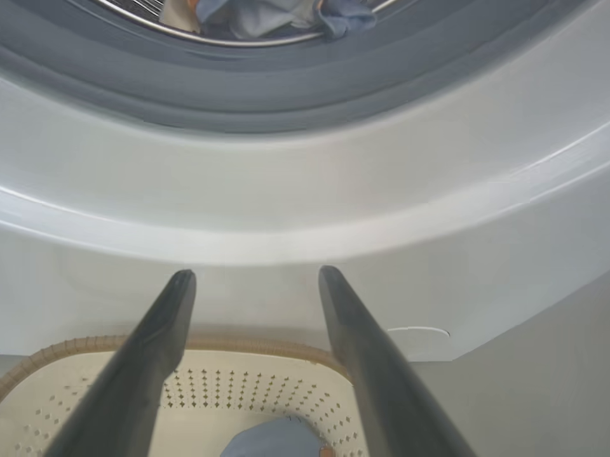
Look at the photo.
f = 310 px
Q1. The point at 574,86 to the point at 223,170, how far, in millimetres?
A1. Best guess: 169 mm.

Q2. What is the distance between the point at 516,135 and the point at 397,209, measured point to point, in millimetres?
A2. Estimated: 68 mm.

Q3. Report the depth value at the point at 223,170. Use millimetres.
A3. 163 mm, roughly.

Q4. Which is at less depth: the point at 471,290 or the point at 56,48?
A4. Closer: the point at 56,48

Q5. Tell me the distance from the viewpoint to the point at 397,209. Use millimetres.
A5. The camera is 192 mm from the point at 397,209.

